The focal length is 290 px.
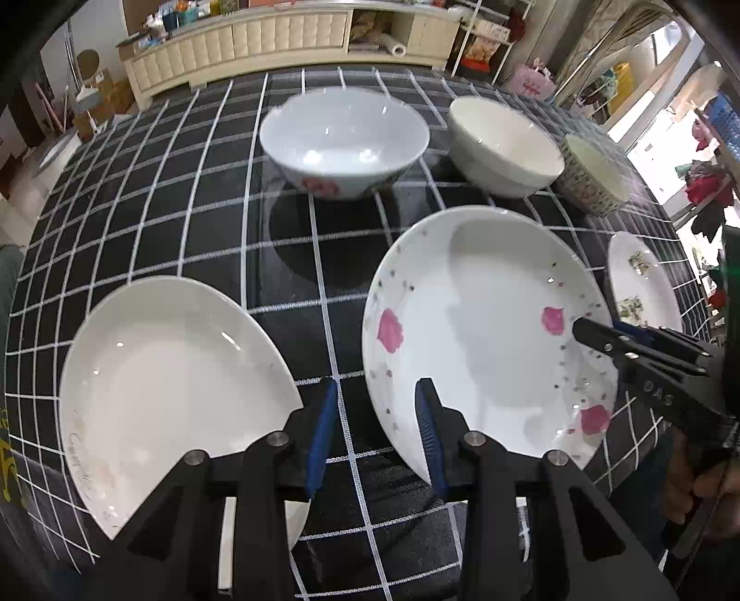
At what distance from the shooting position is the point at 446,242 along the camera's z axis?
0.570 ft

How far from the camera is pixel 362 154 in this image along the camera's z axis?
0.666ft

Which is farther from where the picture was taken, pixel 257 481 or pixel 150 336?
pixel 150 336

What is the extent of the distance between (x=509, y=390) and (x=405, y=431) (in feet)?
0.272

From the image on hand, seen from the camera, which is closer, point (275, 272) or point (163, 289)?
point (163, 289)

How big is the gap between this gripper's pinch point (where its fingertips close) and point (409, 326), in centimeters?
4.8

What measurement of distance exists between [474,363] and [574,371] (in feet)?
0.281

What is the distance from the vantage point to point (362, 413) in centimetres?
15.5

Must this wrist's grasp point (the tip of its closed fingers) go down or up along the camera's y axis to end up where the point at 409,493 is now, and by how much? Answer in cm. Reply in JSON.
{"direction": "down", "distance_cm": 7.3}

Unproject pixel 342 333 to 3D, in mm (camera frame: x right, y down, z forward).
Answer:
(-20, 14, 170)

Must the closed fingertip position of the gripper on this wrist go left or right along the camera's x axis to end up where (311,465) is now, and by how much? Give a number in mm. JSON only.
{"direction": "left", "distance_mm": 17}

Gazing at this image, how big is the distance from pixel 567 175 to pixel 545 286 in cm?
15.3

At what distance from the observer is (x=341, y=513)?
0.430ft

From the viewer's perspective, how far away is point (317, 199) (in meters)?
0.203

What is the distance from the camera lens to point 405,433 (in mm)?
128

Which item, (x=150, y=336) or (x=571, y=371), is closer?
(x=150, y=336)

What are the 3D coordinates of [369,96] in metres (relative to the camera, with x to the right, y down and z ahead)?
(-0.004, -0.176, 0.184)

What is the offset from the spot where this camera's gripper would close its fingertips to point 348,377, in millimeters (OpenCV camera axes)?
(-15, 4, 31)

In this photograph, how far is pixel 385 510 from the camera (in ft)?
0.442

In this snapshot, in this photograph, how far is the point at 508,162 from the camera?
0.564 ft

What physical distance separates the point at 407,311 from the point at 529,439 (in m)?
0.119

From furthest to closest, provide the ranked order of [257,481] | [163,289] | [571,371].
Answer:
[571,371] > [163,289] > [257,481]

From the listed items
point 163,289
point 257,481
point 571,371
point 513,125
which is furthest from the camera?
point 513,125

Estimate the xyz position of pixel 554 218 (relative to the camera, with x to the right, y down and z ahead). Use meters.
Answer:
(0.189, -0.097, 0.242)

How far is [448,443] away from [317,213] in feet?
0.583

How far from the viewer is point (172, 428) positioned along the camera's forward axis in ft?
0.405

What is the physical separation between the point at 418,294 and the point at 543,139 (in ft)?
0.713
